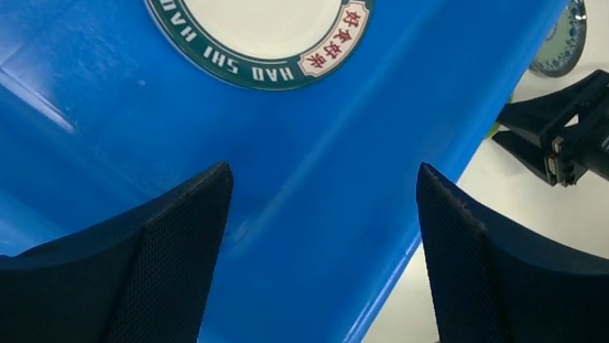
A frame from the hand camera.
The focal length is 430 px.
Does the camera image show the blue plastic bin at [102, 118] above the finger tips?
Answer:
yes
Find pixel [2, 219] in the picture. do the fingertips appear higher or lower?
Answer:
higher
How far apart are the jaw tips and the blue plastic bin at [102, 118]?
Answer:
22.9 centimetres
